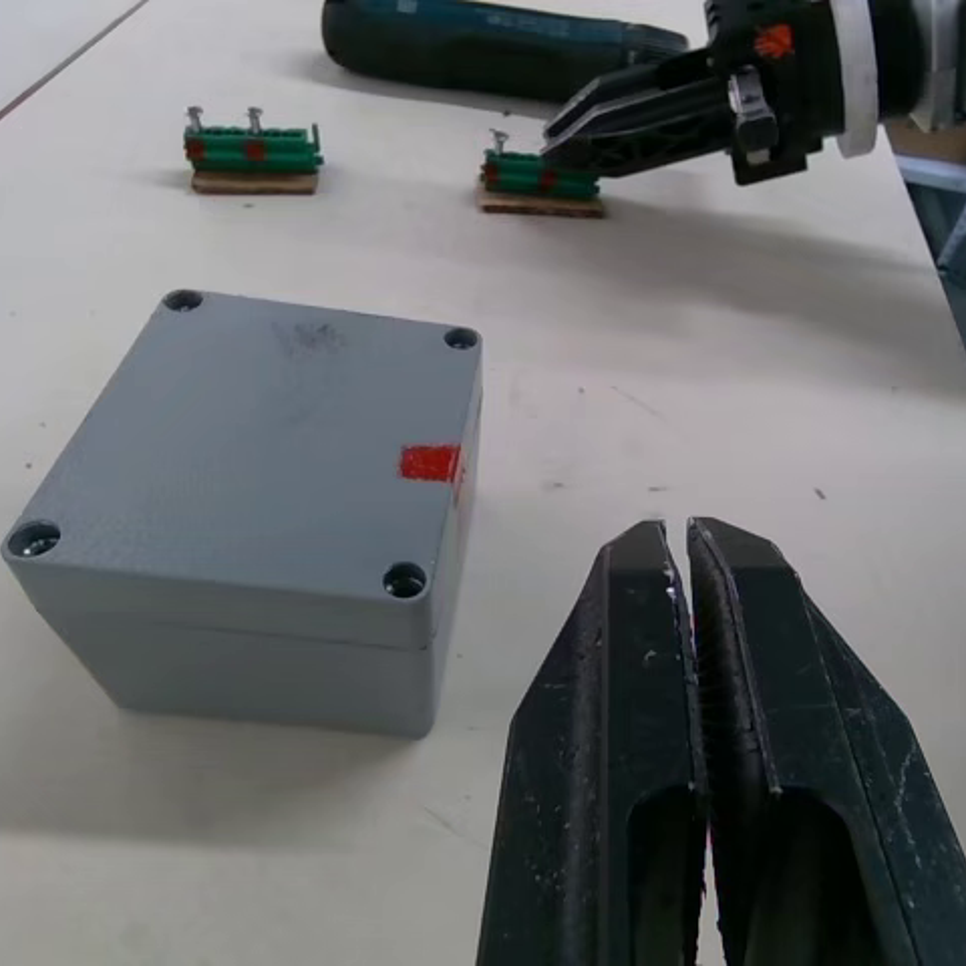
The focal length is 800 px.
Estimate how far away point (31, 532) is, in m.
0.132
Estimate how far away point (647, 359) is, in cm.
27.2
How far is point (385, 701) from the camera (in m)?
0.160
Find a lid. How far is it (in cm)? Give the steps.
Location: (258, 433)
Endpoints: (68, 443), (455, 492)
Span in pixels = √((455 − 68)² + (492 − 443)²) = 390 px
Physical span ≈ 7.1 cm
Depth = focal length × physical span / span in pixels = 800 × 7.1 / 390 = 14.6 cm
